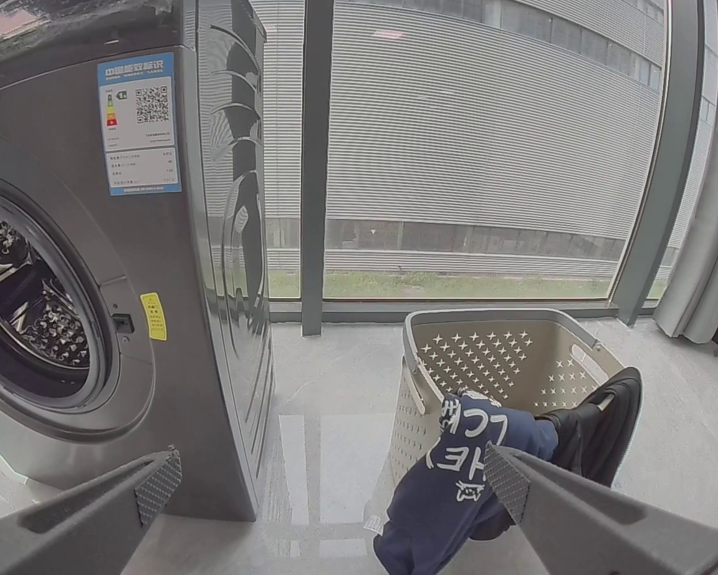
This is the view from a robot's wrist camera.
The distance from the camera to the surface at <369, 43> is 825 mm.
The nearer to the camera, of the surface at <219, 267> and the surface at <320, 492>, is the surface at <219, 267>.
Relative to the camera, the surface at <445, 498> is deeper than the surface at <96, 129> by 159 mm.
